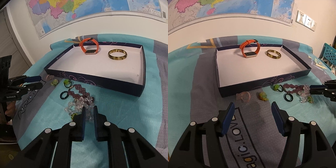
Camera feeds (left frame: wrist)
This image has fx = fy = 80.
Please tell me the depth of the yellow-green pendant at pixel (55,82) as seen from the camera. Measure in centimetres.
21.7 centimetres or so.
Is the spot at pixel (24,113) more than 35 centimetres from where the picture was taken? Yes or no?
no
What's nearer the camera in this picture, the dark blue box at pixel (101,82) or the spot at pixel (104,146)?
Should be the spot at pixel (104,146).
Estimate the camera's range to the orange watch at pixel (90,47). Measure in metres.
Roughly 0.303 metres from the viewpoint.
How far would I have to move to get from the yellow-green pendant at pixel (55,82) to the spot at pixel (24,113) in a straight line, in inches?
~5.7 inches
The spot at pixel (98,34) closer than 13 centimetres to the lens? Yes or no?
no
